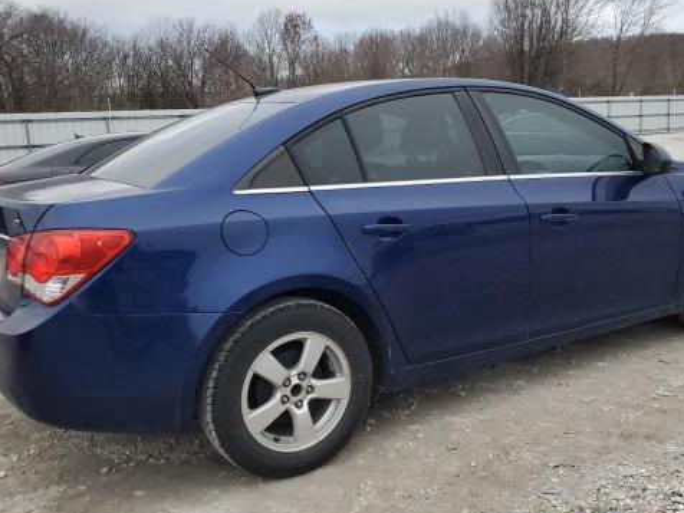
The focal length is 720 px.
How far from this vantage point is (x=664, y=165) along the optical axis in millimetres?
3963

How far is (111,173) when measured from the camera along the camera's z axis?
3249 millimetres

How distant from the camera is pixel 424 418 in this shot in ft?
11.2

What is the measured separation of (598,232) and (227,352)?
2.01 m

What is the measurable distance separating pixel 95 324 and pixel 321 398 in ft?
3.03

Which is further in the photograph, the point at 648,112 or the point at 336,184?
the point at 648,112

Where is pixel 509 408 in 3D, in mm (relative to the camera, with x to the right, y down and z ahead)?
(806, 733, 3455)

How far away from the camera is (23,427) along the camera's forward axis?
11.5ft

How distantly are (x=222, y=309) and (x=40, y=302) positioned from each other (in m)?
0.63

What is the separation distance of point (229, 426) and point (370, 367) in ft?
2.11

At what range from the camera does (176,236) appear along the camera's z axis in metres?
2.61

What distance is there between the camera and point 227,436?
8.91ft

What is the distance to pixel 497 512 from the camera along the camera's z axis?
102 inches

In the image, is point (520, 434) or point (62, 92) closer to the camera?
point (520, 434)

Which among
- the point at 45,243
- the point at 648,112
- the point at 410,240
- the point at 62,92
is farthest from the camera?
the point at 62,92

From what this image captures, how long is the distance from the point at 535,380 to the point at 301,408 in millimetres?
1513

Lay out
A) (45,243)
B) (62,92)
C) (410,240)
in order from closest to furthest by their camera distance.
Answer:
(45,243)
(410,240)
(62,92)

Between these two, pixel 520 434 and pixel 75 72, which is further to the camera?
pixel 75 72

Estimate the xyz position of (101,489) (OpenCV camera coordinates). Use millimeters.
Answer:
(-962, 932, 2932)

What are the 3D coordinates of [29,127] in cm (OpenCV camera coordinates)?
(-890, -369, 2099)

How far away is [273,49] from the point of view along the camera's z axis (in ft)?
153

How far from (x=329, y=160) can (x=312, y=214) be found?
0.30m

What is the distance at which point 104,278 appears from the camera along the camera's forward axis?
8.29ft
